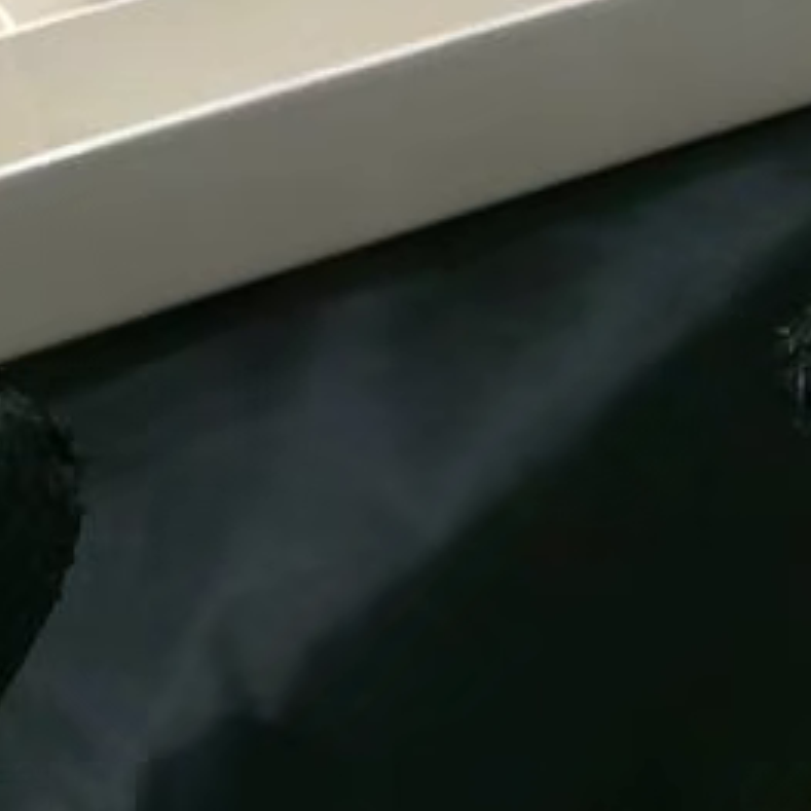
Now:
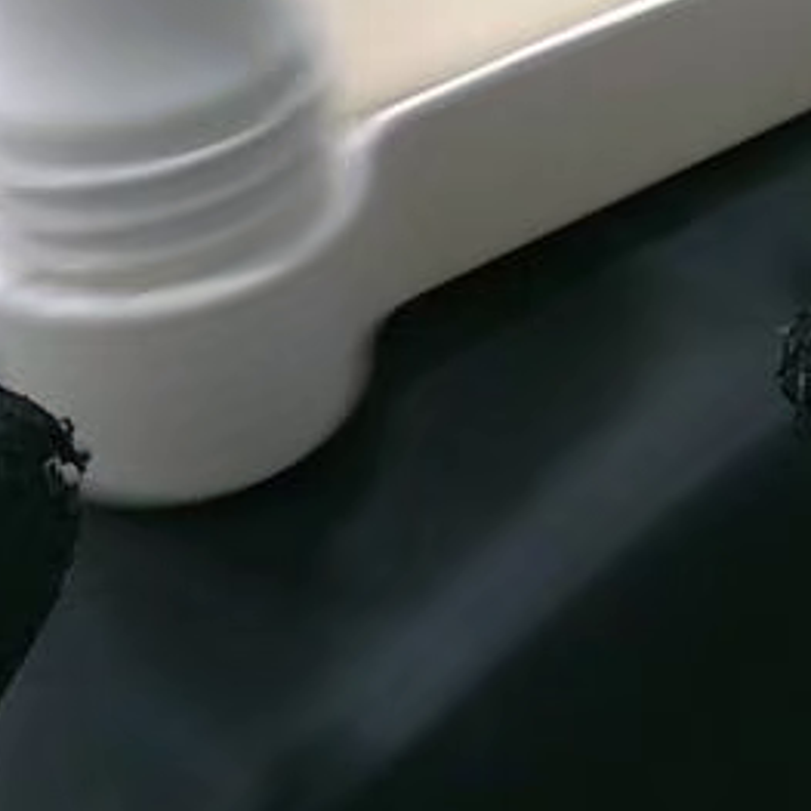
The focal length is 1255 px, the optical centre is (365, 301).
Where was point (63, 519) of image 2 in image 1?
on the gripper
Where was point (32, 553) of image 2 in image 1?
on the gripper
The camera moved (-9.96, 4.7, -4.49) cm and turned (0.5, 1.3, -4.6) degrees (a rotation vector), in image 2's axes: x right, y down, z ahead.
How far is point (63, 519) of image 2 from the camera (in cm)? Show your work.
Same point in image 1: it moves with the camera, so can't triangulate
Estimated depth ≈ 10.1 cm
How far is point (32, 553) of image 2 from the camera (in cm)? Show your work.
Same point in image 1: it moves with the camera, so can't triangulate
Estimated depth ≈ 9.3 cm
